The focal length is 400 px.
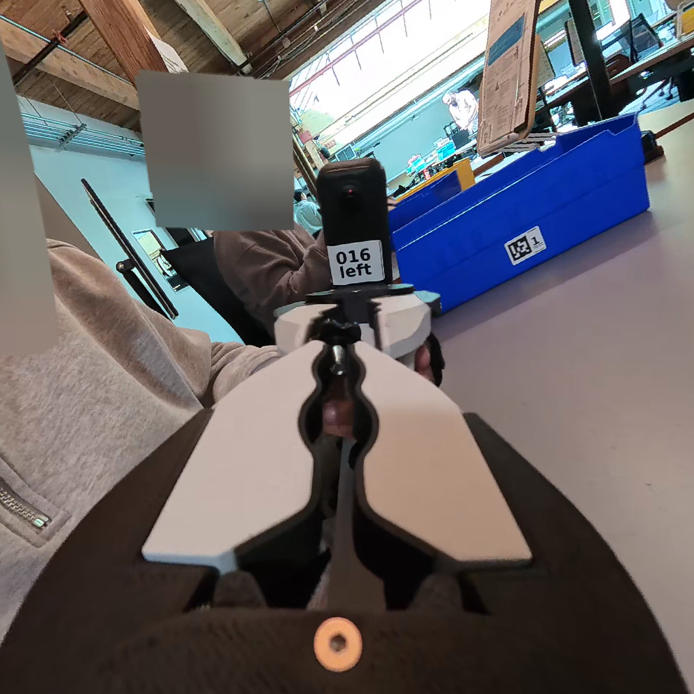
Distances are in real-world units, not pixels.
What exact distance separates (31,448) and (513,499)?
261mm

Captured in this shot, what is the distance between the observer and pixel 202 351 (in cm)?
44.0

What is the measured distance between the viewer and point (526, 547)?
66 millimetres

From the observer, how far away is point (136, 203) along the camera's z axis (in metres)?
5.00

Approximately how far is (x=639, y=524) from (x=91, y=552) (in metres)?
0.20

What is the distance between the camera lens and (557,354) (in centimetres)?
31.5

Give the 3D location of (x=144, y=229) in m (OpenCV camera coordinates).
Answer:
(-2.458, -1.390, 4.886)

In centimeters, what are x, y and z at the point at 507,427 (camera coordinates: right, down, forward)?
(10.9, 5.6, 27.1)

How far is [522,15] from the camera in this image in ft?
3.65

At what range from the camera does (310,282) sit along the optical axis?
1.06 metres

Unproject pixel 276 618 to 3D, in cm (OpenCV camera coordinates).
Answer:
(-0.9, 3.6, 5.1)

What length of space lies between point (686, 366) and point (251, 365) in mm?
326

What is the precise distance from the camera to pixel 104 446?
24.9 cm

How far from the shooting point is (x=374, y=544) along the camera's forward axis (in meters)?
0.07

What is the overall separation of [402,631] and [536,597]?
0.02 metres

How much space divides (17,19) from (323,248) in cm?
405.6

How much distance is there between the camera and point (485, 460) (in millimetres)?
83
